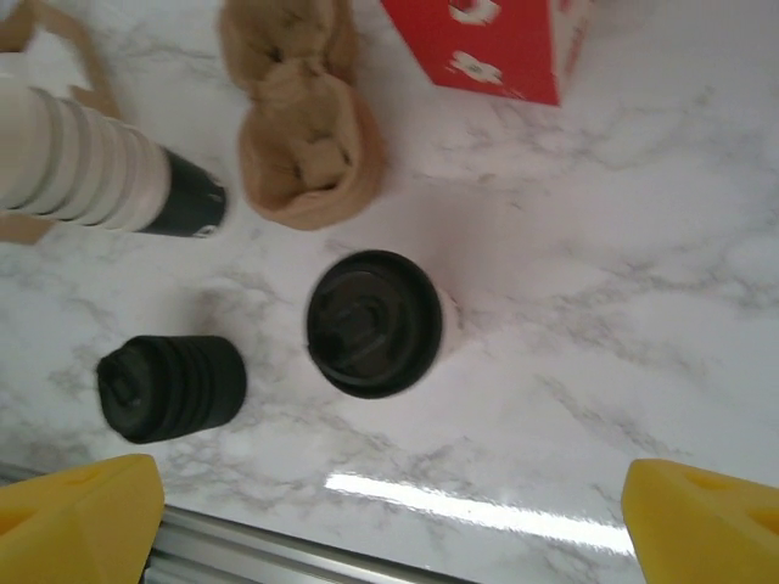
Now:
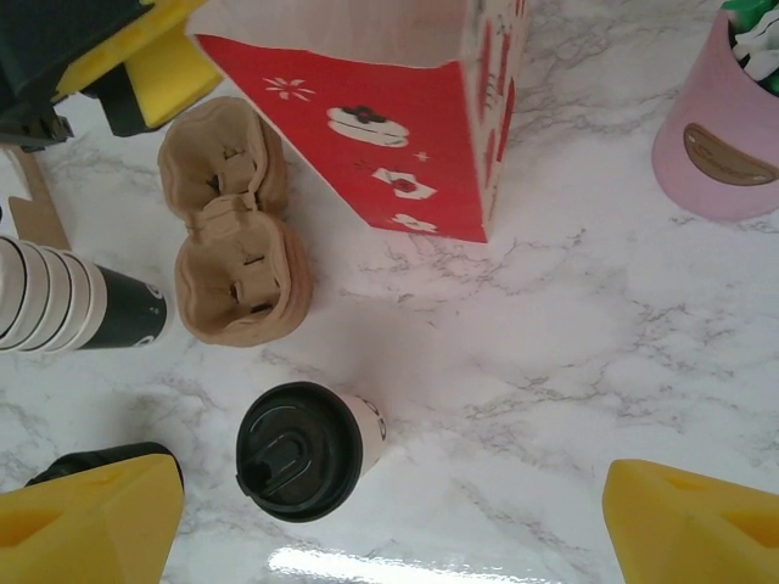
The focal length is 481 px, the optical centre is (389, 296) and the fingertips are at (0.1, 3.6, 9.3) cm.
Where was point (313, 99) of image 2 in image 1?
out of view
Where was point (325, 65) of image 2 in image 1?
out of view
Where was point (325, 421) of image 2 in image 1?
[404, 288]
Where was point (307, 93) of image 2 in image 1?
out of view
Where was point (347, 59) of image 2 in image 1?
out of view
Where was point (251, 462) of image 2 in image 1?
[322, 333]
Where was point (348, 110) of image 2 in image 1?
out of view
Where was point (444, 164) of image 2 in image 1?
out of view
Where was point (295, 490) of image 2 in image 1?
[368, 362]
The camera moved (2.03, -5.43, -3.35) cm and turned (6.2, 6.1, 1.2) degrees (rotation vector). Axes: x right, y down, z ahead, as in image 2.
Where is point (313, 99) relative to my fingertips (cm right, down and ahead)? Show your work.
Match in image 1: out of view, so can't triangulate
Depth ≈ 21.5 cm
Right of the camera = (x - centre x) * depth / focal length = (313 - 389) * 21.5 / 481 = -3.4 cm
Down from the camera = (y - centre y) * depth / focal length = (99 - 296) * 21.5 / 481 = -8.8 cm
From the fingertips = (right, down, depth) - fingertips = (-3.4, -8.8, 21.5) - (0.1, 3.6, 9.3) = (-3.5, -12.4, 12.2) cm
Would the fingertips close on that exact spot? no
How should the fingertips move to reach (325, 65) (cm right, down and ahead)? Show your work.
Match in image 1: out of view, so can't triangulate
Depth ≈ 18.1 cm
Right of the camera = (x - centre x) * depth / focal length = (325 - 389) * 18.1 / 481 = -2.4 cm
Down from the camera = (y - centre y) * depth / focal length = (65 - 296) * 18.1 / 481 = -8.7 cm
From the fingertips = (right, down, depth) - fingertips = (-2.4, -8.7, 18.1) - (0.1, 3.6, 9.3) = (-2.5, -12.3, 8.8) cm
Would the fingertips close on that exact spot? no
